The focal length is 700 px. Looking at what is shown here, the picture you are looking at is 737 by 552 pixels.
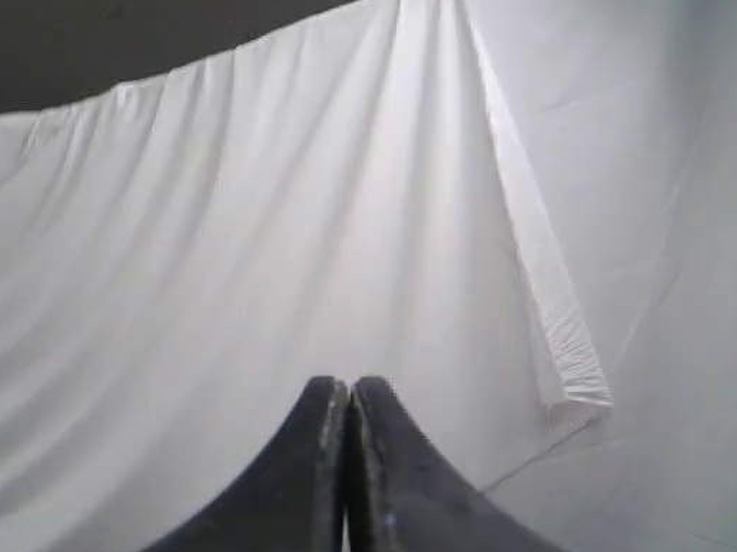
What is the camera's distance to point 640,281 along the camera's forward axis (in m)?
1.047

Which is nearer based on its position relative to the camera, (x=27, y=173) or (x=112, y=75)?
(x=27, y=173)

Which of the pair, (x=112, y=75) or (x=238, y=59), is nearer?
(x=238, y=59)

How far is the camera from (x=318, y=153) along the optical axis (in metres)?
1.150

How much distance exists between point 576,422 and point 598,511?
14.1 centimetres

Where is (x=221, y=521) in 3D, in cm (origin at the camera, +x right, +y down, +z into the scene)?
(-1.5, 2.5, 7.1)

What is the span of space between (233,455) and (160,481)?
0.485ft

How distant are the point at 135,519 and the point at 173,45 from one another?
868 mm

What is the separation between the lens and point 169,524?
48.91 inches

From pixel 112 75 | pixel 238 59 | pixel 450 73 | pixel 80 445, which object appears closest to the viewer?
pixel 450 73

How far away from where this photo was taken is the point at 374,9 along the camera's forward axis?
1.122m

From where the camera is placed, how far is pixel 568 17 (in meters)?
1.049

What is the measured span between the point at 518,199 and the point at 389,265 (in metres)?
0.223

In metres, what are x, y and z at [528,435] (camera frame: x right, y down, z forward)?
(0.246, 0.245, 1.104)

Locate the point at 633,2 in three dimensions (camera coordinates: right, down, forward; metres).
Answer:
(0.375, -0.389, 1.022)

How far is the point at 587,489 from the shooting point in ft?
3.616

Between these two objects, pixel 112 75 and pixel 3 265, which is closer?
pixel 3 265

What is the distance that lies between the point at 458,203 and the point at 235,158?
15.13 inches

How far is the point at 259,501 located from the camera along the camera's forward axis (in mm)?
76

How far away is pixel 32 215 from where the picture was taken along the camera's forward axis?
1270 millimetres

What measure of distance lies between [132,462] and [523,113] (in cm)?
88.5

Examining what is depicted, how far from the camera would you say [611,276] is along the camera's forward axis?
105.5 centimetres

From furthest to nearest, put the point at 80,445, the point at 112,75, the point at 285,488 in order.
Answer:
the point at 112,75, the point at 80,445, the point at 285,488
